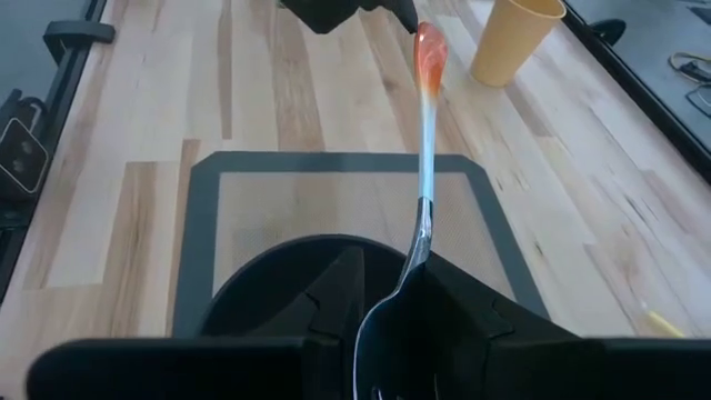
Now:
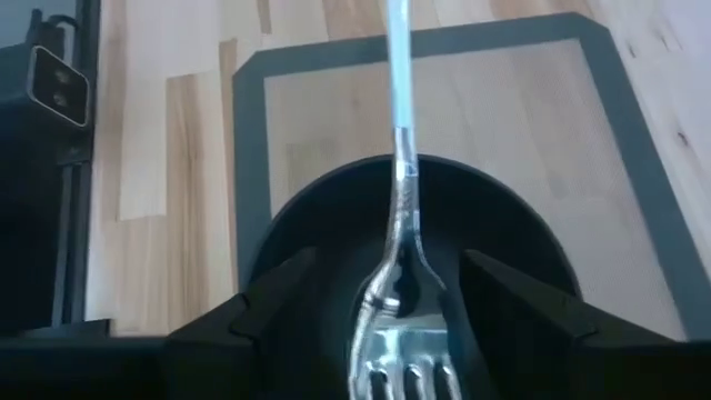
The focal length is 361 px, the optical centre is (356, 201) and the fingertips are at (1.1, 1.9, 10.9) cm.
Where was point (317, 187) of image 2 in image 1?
[272, 253]
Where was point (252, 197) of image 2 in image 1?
[196, 271]
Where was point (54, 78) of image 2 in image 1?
[19, 147]
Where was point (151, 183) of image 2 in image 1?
[91, 253]
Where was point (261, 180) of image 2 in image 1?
[207, 256]
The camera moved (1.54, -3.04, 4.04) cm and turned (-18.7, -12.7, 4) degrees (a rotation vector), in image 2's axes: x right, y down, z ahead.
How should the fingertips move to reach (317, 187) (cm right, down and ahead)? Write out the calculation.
In image 1: (272, 253)
Lens distortion: small
Corrected for the turn = (272, 253) rotated by (18.7, 12.7, -4) degrees = (354, 137)
Disparity in y = 137 - 187 = -50 px
Pixels from centre = 137 - 201 = -64 px
Depth = (focal length · move down - pixels from centre · move ahead) / disparity = (361 · (-3.04) - (-64) · 4.04) / (-50) = (-1097.44 - (-258.56)) / (-50) = -838.88 / (-50) = 16.8 cm
Right of the camera = (x - centre x) · depth / focal length = (317 - 356) · 16.8 / 361 = -1.8 cm
Down from the camera = (y - centre y) · depth / focal length = (187 - 201) · 16.8 / 361 = -0.7 cm
From the fingertips = (right, down, depth) - fingertips = (-1.8, -0.7, 16.8) - (1.1, 1.9, 10.9) = (-2.9, -2.6, 5.9) cm
Between the fingers? no
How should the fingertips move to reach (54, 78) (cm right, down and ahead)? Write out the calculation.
In image 1: (19, 147)
Lens distortion: small
Corrected for the turn = (19, 147) rotated by (18.7, 12.7, -4) degrees = (117, 56)
Disparity in x = 117 - 54 = 63 px
Pixels from centre = 117 - 356 = -239 px
Depth = (focal length · move right - pixels from centre · move ahead) / disparity = (361 · 1.54 - (-239) · 4.04) / 63 = (555.94 - (-965.56)) / 63 = 1521.5 / 63 = 24.2 cm
Right of the camera ≈ -20.5 cm
Down from the camera ≈ -8.3 cm
From the fingertips = (right, down, depth) - fingertips = (-20.5, -8.3, 24.2) - (1.1, 1.9, 10.9) = (-21.6, -10.2, 13.3) cm
Between the fingers? no
